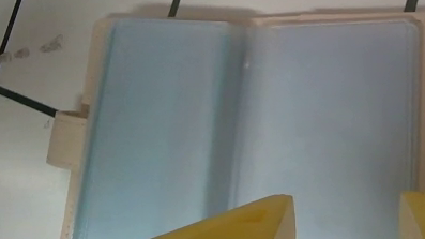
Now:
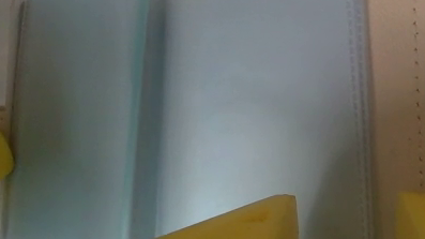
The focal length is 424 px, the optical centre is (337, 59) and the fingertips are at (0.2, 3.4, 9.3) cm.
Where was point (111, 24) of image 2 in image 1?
[196, 58]
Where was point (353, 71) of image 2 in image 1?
[407, 118]
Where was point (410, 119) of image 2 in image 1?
out of view
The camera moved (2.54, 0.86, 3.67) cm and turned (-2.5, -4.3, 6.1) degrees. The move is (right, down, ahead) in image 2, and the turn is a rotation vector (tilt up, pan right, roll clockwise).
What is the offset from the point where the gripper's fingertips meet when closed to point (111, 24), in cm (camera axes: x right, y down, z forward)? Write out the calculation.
In image 1: (196, 58)
Lens distortion: small
With the camera's turn undone = (196, 58) rotated by (2.5, 4.3, -6.1) degrees = (230, 53)
Disparity in x = 230 − 111 = 119 px
Pixels from centre = 230 − 337 = -107 px
Depth = (focal length × move right − pixels from centre × move ahead) ÷ disparity = (424 × 2.54 − (-107) × 3.67) ÷ 119 = (1076.96 − (-392.69)) ÷ 119 = 1469.65 ÷ 119 = 12.4 cm
Right of the camera = (x − centre x) × depth ÷ focal length = (111 − 337) × 12.4 ÷ 424 = -6.6 cm
Down from the camera = (y − centre y) × depth ÷ focal length = (24 − 59) × 12.4 ÷ 424 = -1.0 cm
From the fingertips = (right, down, depth) − fingertips = (-6.6, -1.0, 12.4) − (0.2, 3.4, 9.3) = (-6.8, -4.4, 3.1) cm
Is that point where the fingertips would close? no
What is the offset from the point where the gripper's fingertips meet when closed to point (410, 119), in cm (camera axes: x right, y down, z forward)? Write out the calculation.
In image 1: out of view, so can't triangulate
Estimated depth ≈ 9.4 cm
Right of the camera = (x − centre x) × depth ÷ focal length = (410 − 337) × 9.4 ÷ 424 = 1.6 cm
Down from the camera = (y − centre y) × depth ÷ focal length = (119 − 59) × 9.4 ÷ 424 = 1.3 cm
From the fingertips = (right, down, depth) − fingertips = (1.6, 1.3, 9.4) − (0.2, 3.4, 9.3) = (1.4, -2.1, 0.1) cm
Is that point where the fingertips would close? maybe
